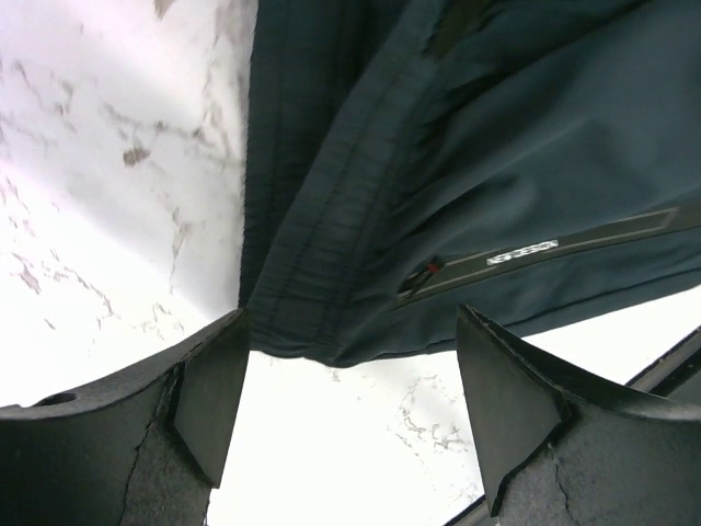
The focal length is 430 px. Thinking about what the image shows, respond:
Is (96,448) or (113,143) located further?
(113,143)

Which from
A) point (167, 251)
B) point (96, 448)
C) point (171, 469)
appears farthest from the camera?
point (167, 251)

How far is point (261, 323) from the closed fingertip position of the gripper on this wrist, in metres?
0.05

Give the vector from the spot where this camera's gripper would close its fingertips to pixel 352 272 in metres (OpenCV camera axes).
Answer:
(0.000, -0.016, 0.024)

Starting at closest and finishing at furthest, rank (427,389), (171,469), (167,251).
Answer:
(171,469), (167,251), (427,389)

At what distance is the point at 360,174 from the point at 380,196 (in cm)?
1.2

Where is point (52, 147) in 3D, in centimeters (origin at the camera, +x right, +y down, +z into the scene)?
(-12.0, -4.6, 16.7)

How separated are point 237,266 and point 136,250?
4.3 cm

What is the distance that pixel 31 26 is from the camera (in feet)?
0.50

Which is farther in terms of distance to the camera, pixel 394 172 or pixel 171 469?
pixel 394 172

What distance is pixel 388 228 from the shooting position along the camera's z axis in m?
0.17

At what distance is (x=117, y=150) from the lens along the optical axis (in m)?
0.17

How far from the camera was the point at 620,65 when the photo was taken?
0.492 ft

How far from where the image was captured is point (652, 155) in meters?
0.16

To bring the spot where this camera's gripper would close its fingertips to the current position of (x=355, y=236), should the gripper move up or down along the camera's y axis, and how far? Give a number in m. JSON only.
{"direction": "up", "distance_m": 0.030}

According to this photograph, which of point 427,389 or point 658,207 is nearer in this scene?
point 658,207

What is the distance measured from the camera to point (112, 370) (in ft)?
0.67

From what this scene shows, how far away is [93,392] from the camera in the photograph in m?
0.08

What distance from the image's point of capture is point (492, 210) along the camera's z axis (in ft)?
0.54

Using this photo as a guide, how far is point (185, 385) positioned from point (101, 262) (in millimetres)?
122

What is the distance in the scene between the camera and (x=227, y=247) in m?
0.19

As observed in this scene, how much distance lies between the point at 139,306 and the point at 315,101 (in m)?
0.12

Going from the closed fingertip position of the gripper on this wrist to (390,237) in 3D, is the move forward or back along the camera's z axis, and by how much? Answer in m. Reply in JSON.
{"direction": "forward", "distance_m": 0.022}

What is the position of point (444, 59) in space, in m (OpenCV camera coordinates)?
(0.031, -0.072, 0.150)

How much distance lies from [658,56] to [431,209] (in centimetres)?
9.8

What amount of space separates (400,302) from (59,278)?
15.0cm

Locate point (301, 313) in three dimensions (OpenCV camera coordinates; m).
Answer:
(-0.022, 0.020, 0.175)
